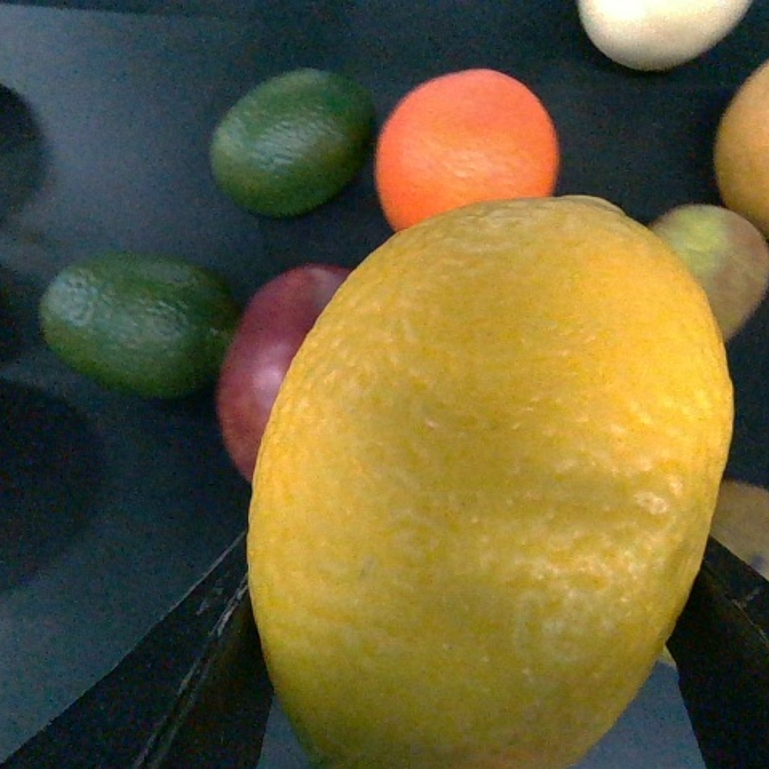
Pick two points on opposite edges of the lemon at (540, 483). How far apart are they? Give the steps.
Real size ≈ 5.8 cm
Endpoints: (252, 483), (720, 483)
Size in the image = 720 - 252 = 468 px
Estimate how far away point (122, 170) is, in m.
0.331
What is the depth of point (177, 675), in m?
0.064
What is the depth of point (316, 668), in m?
0.070
